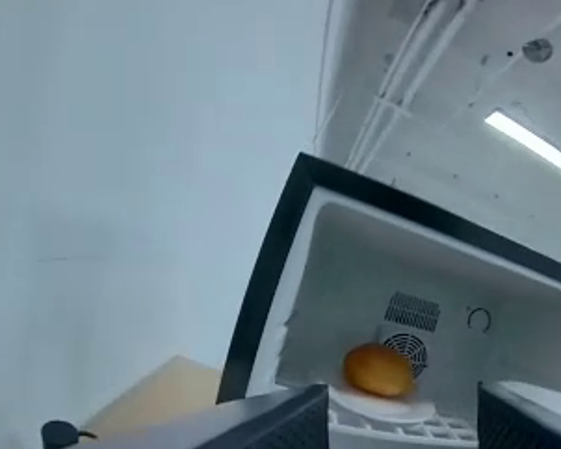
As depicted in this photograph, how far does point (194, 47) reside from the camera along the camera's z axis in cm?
45.9

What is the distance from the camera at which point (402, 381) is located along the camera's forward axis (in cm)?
28.2

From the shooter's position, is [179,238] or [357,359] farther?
[179,238]

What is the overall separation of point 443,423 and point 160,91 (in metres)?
0.60

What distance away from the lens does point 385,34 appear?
84.50 inches

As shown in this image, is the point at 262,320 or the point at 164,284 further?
the point at 164,284

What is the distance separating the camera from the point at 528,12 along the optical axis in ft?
4.07

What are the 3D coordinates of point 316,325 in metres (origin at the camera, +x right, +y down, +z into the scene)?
(0.045, 0.143, 0.386)

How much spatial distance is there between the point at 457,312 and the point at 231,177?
2.315 feet

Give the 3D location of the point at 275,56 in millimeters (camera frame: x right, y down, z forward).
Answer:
(-41, -481, 787)

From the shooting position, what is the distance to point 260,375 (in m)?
0.21

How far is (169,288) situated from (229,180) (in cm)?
34.2

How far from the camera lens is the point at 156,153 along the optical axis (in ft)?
1.64

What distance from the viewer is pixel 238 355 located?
0.20m

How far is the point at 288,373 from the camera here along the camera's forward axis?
1.170 ft

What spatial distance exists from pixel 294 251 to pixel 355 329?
232 mm

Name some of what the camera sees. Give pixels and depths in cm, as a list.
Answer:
- food [378,368]: 29.2 cm
- open fridge [450,316]: 35.9 cm

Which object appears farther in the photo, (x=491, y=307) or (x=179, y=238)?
(x=179, y=238)
